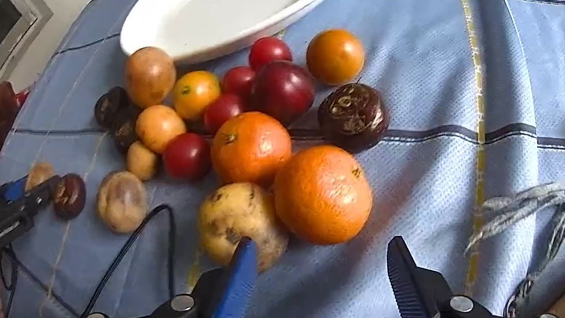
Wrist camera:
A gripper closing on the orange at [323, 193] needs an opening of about 0.043 m.
